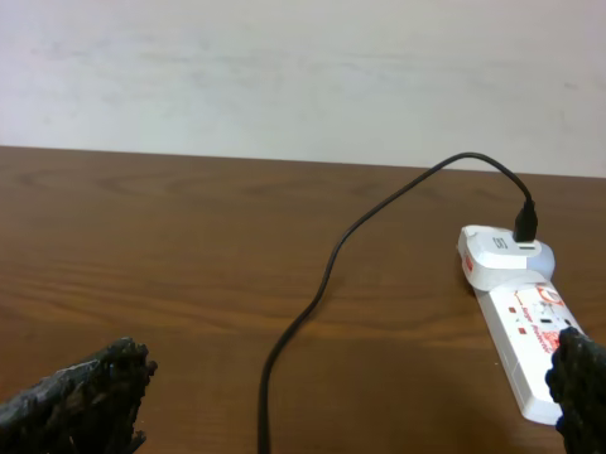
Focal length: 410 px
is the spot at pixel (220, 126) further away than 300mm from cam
Yes
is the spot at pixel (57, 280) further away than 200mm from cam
Yes
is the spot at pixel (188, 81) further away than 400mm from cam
Yes
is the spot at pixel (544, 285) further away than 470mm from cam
No
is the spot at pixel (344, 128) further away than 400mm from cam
Yes
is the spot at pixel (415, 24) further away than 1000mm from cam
No
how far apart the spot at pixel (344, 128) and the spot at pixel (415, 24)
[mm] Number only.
165
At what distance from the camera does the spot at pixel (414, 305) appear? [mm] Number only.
349
